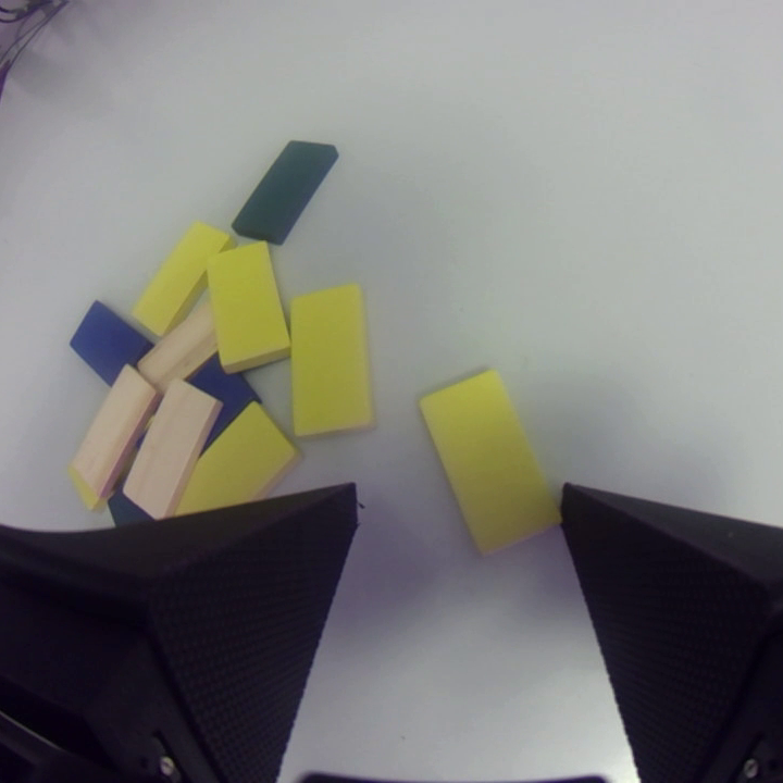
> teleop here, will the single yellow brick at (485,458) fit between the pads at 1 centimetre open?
No
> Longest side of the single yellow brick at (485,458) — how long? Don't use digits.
Four centimetres
